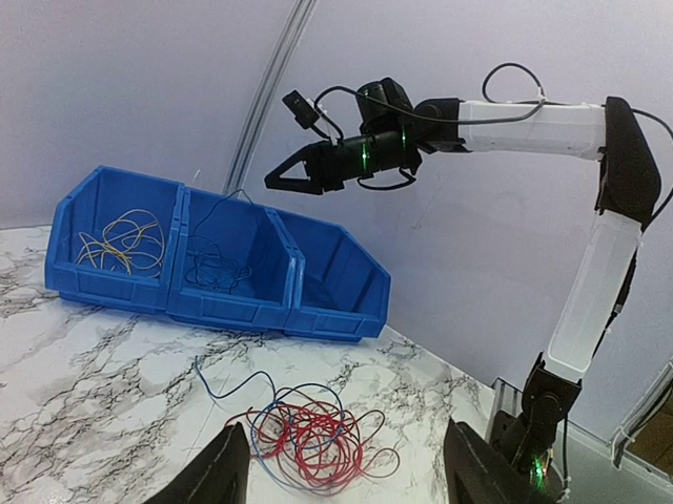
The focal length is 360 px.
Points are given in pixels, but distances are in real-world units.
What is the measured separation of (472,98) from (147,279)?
0.59 metres

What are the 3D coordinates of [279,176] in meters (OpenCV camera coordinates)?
(-0.087, -0.111, 0.467)

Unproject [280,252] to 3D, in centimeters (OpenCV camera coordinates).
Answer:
(-8.6, -0.9, 48.3)

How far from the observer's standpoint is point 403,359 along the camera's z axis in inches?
21.38

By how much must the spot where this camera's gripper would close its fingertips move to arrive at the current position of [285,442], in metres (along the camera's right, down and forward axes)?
(-0.056, 0.123, 0.215)

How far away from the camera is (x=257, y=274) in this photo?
0.56 meters

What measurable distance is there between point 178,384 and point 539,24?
0.77m

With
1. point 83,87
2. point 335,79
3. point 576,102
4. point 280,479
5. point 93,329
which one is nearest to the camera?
point 280,479

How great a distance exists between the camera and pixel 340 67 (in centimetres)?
67.8

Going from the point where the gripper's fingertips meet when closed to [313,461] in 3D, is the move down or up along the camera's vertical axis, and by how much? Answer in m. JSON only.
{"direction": "down", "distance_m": 0.141}

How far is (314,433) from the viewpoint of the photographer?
1.102 feet

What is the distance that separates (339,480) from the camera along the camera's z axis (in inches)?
11.42

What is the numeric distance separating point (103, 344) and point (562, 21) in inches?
33.16

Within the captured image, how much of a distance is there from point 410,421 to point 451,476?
35.6cm

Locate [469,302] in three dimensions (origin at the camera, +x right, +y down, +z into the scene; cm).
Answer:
(23.0, 8.0, 61.6)

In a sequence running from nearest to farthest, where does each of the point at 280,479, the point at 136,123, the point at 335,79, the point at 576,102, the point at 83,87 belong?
the point at 280,479 < the point at 83,87 < the point at 576,102 < the point at 136,123 < the point at 335,79

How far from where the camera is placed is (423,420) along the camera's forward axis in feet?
1.37

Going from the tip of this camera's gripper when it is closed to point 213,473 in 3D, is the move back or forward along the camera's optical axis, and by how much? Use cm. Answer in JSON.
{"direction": "back", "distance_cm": 2.5}

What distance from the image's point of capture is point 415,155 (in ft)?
1.49

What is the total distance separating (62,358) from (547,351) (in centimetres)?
52.1

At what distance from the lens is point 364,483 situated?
296 mm

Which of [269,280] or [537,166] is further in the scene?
[537,166]

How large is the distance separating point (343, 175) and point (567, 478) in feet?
1.77

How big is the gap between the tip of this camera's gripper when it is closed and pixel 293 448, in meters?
0.26

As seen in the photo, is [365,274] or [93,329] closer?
[93,329]

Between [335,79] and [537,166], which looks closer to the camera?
[537,166]

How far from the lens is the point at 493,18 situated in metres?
0.51
